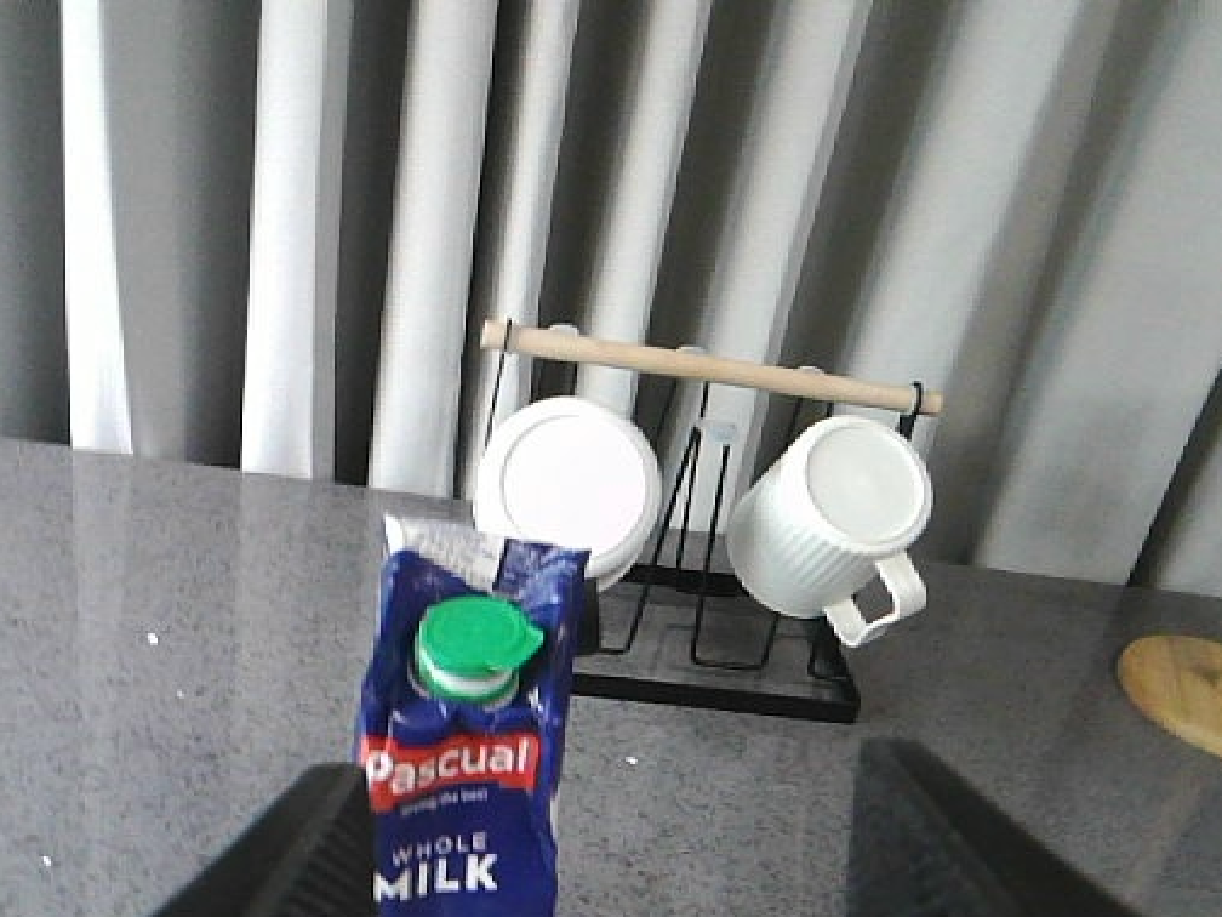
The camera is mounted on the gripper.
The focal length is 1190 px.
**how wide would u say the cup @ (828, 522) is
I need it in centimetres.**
10.0

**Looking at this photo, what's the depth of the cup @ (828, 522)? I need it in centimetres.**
57.6

